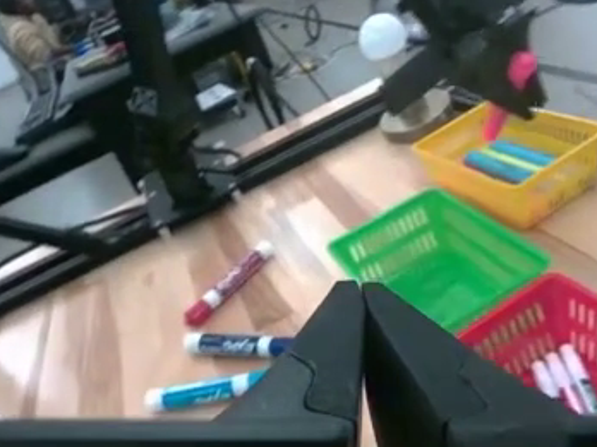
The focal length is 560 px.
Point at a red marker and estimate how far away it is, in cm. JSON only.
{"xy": [232, 281], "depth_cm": 55.9}
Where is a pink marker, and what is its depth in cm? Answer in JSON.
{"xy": [522, 62], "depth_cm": 43.7}
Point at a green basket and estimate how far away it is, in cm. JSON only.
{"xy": [434, 250], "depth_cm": 48.9}
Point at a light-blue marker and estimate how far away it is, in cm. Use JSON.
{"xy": [175, 398], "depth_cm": 44.1}
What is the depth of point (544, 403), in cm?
6.0
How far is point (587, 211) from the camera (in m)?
0.467
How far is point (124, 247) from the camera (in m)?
0.724
